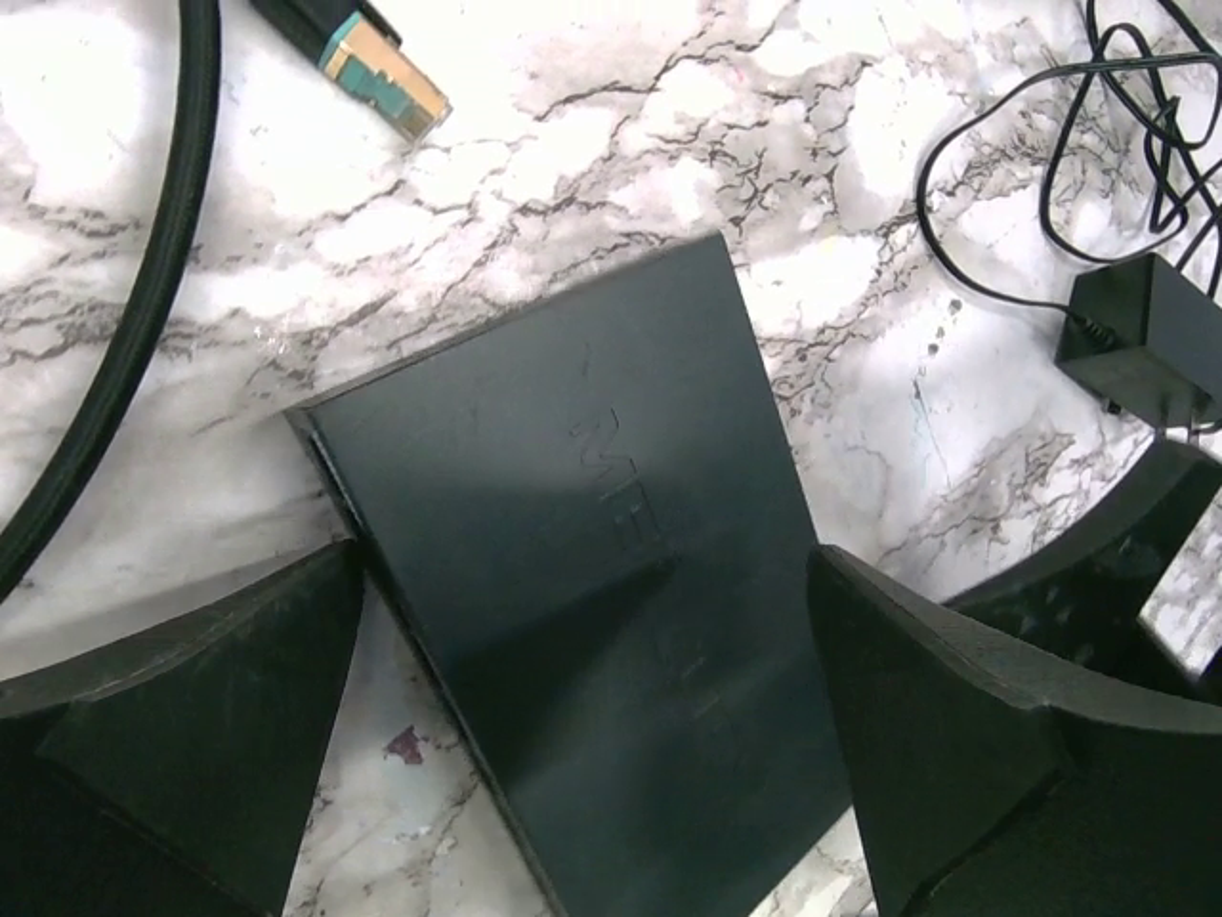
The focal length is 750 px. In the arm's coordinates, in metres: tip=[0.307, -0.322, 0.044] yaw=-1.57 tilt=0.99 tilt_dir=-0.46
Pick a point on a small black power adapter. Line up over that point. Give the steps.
Small black power adapter: pixel (1138, 344)
Spot straight below the gripper: (577, 561)
Gap right in the image ≈ 0.236 m
Gap up in the image ≈ 0.061 m
Image right, in the arm's axes = (cos(yaw), sin(yaw)) = (cos(-1.57), sin(-1.57)) = (0.001, -1.000)
Image up, in the arm's axes = (-sin(yaw), cos(yaw)) = (1.000, 0.001)
Move = gap right · image right + gap up · image up = 0.236 · (0.001, -1.000) + 0.061 · (1.000, 0.001) = (0.061, -0.236) m
New position = tip + move = (0.307, -0.322) + (0.061, -0.236) = (0.368, -0.558) m
Length of the move = √(0.061² + (-0.236)²) = 0.244 m
Lined up already (within 0.02 m)? 0.244 ≥ 0.02, so no
